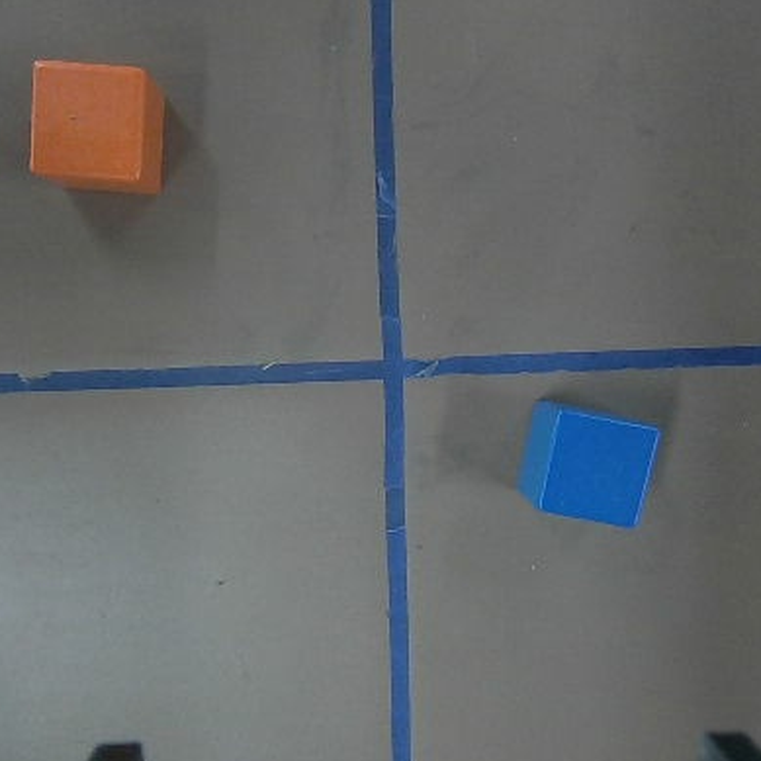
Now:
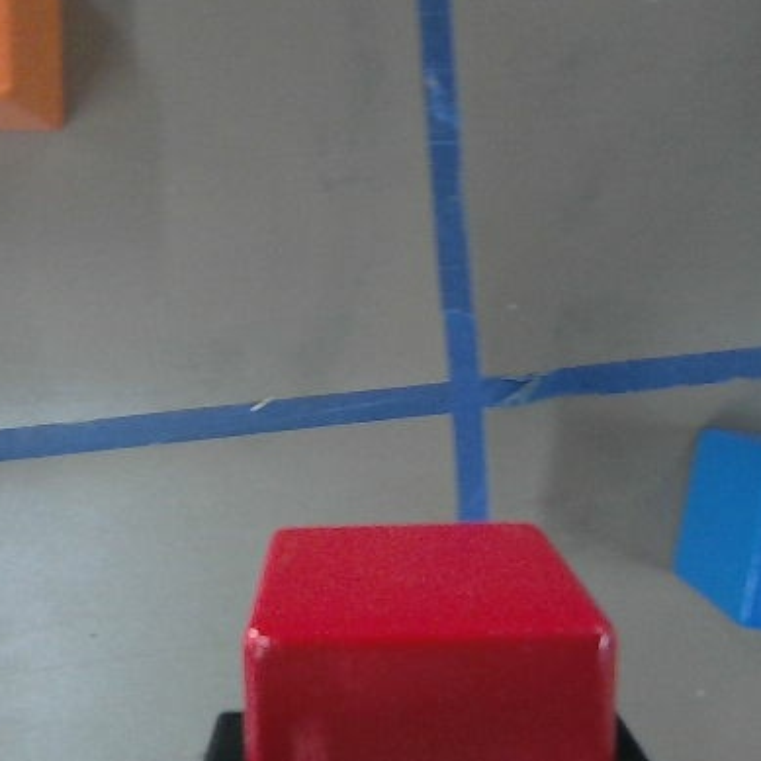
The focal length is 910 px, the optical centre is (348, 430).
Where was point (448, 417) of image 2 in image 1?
[381, 382]
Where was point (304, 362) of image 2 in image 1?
[295, 342]
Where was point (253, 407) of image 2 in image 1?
[262, 368]
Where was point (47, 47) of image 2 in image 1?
[158, 149]
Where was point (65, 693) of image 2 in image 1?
[135, 537]
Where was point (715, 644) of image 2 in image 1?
[541, 537]
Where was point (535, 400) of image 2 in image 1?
[434, 375]
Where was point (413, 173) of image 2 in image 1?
[368, 232]
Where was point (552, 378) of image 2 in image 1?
[446, 362]
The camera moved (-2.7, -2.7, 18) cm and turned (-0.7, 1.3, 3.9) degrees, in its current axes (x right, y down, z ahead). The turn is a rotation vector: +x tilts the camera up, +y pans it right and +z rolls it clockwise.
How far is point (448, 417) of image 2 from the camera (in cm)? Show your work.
Same point in image 1: (381, 382)
Lens distortion: small
Corrected for the turn = (381, 382) rotated by (0.7, -1.3, -3.9) degrees = (357, 369)
Disparity in x = 357 - 448 = -91 px
Pixels from centre = 357 - 348 = 9 px
Depth = (focal length × move right - pixels from centre × move ahead) / disparity = (910 × (-2.7) - 9 × 18) / (-91) = (-2457 - 162) / (-91) = -2619 / (-91) = 28.8 cm
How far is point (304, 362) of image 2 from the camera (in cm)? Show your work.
Same point in image 1: (295, 342)
Lens distortion: small
Corrected for the turn = (295, 342) rotated by (0.7, -1.3, -3.9) degrees = (268, 335)
Disparity in x = 268 - 304 = -36 px
Pixels from centre = 268 - 348 = -80 px
Depth = (focal length × move right - pixels from centre × move ahead) / disparity = (910 × (-2.7) - (-80) × 18) / (-36) = (-2457 - (-1440)) / (-36) = -1017 / (-36) = 28.2 cm
